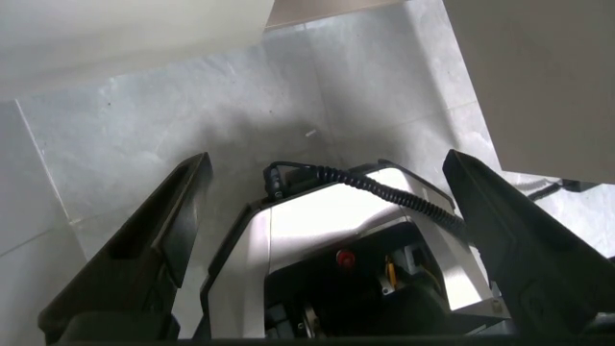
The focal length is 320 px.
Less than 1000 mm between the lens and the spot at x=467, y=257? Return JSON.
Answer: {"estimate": true}
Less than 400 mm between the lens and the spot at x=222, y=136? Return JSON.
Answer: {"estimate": false}
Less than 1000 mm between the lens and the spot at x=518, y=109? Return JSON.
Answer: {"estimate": true}
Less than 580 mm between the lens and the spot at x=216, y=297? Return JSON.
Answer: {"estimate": true}
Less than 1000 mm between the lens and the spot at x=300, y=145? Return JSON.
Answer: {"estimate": true}
